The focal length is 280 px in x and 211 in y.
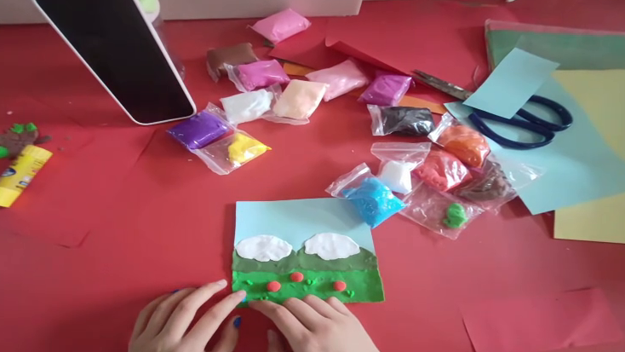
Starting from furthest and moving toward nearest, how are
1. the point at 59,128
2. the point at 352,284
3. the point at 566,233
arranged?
the point at 59,128 > the point at 566,233 > the point at 352,284

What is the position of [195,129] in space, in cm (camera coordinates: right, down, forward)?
(-14.0, -7.1, 33.5)

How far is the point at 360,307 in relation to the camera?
250 mm

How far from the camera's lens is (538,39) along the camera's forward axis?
0.445 metres

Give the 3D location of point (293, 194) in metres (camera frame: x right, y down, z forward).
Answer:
(-0.021, 0.029, 0.311)

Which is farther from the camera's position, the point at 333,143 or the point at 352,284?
the point at 333,143

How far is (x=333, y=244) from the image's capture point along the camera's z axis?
286mm

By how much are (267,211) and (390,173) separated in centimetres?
14.4

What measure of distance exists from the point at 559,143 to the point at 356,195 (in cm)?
25.9

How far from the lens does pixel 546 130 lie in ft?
1.199

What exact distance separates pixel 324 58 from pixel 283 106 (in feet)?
0.404

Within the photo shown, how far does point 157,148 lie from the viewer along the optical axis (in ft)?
1.126

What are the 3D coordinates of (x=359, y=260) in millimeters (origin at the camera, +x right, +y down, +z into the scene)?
(50, 118, 279)

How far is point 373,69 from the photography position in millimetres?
406

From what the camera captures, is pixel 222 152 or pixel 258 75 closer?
pixel 222 152

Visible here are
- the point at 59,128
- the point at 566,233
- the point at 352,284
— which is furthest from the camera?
the point at 59,128

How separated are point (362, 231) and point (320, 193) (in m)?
0.073

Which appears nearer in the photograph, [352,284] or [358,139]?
[352,284]

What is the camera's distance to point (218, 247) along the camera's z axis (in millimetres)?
280

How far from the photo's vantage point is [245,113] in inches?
14.15

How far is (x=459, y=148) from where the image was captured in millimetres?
339

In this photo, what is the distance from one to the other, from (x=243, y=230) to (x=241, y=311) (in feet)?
0.347

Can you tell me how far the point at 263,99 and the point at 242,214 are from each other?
195mm
